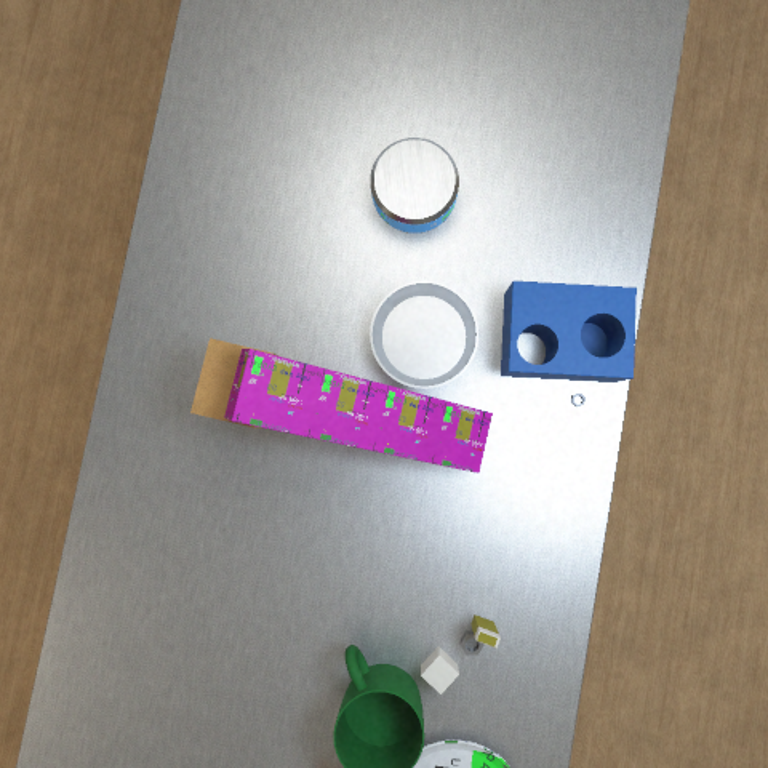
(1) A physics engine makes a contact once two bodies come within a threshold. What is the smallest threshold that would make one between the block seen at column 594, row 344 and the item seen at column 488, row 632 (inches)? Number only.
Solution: 9.0
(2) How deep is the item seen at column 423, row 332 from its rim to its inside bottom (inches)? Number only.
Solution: 0.8
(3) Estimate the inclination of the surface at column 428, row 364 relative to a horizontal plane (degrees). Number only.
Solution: 0
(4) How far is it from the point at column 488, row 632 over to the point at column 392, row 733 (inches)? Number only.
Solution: 5.5
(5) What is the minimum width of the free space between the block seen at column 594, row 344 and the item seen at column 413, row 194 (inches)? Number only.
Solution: 3.6
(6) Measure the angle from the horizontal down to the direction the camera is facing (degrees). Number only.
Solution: 85
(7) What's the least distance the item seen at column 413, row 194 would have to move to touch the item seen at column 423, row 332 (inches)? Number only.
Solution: 2.1
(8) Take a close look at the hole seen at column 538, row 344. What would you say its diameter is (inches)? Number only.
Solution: 1.5
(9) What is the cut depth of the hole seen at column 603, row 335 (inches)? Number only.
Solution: 2.1
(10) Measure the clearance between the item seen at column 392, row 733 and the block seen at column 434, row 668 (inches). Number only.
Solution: 0.5
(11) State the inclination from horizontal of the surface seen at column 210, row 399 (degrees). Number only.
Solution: 0
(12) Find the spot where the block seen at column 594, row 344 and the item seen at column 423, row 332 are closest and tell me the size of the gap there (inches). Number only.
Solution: 1.0
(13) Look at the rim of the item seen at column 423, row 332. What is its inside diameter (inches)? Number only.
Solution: 3.9
